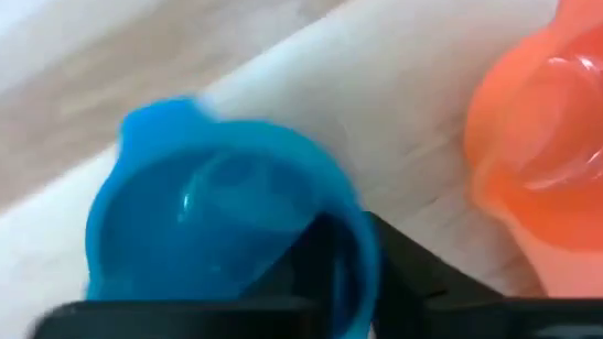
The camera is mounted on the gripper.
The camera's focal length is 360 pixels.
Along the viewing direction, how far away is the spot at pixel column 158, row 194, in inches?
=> It's 3.8 inches away.
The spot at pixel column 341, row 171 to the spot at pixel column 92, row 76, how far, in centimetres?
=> Best guess: 7.9 centimetres.
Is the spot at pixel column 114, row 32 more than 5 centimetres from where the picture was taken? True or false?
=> true
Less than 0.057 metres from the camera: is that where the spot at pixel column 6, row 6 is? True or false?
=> false
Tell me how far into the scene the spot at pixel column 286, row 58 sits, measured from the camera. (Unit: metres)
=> Estimated at 0.104 metres.
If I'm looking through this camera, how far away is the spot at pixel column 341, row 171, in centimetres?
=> Somewhere near 10.8 centimetres.
